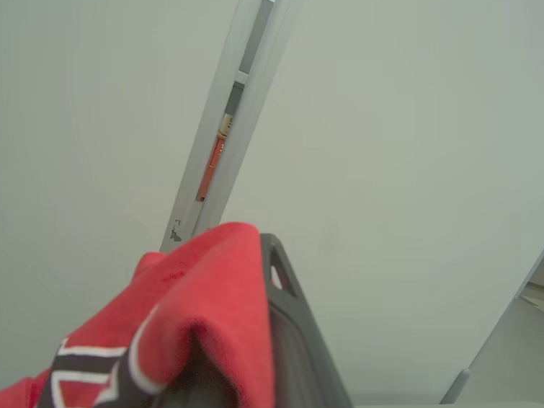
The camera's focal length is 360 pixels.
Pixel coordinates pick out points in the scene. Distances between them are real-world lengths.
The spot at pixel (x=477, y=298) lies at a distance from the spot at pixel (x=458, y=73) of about sixty-two centimetres.
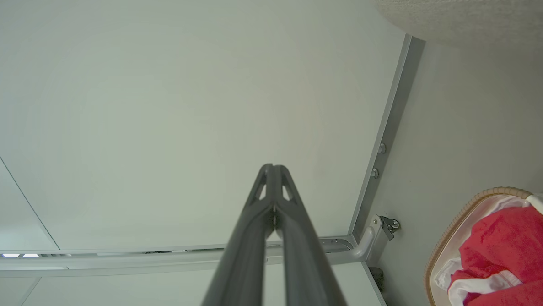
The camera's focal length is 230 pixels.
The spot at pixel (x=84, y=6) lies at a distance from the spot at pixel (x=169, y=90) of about twenty-five centimetres.
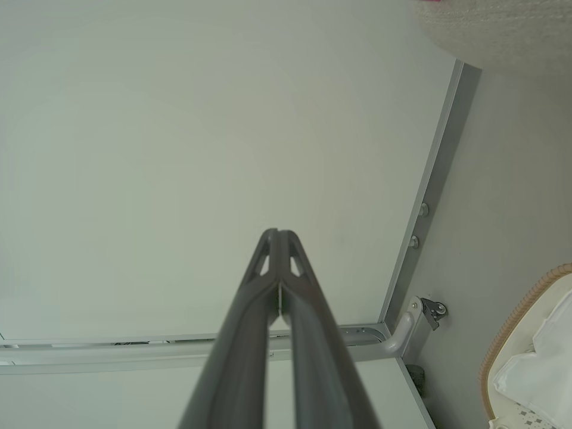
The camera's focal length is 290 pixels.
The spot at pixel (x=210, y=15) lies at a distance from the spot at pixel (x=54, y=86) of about thirty-one centimetres.
